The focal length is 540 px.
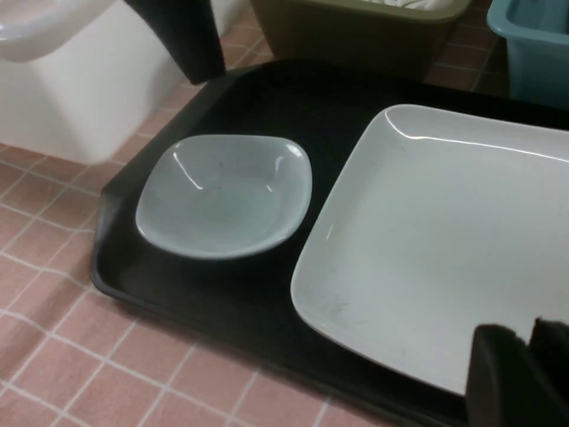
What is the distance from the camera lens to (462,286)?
35.6 centimetres

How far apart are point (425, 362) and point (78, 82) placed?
328 millimetres

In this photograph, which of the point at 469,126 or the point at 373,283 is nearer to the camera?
the point at 373,283

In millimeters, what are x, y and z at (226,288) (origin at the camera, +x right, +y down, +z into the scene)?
(-40, 53, 379)

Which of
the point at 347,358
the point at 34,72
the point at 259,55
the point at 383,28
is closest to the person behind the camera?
the point at 347,358

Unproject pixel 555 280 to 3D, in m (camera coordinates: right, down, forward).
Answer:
(0.182, 0.045, 0.350)

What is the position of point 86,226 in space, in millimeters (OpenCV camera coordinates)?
(-156, 11, 438)

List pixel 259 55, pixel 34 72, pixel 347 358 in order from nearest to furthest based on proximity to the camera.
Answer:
pixel 347 358
pixel 34 72
pixel 259 55

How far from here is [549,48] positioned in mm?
396

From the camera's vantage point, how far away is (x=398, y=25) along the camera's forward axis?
0.448 meters

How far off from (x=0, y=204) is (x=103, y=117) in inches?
4.36

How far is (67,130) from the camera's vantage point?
454 millimetres

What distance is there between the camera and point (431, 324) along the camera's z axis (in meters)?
0.340

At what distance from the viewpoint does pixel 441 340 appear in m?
0.332

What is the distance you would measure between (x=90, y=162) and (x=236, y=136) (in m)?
0.137

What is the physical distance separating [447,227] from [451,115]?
11.2 centimetres

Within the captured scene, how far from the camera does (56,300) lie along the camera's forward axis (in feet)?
1.291

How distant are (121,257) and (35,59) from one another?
0.147 m

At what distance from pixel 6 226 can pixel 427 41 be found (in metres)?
0.379

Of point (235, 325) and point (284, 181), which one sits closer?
point (235, 325)

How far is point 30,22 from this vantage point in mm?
379

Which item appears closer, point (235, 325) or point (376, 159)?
point (235, 325)

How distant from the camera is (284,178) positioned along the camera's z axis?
44.1 centimetres
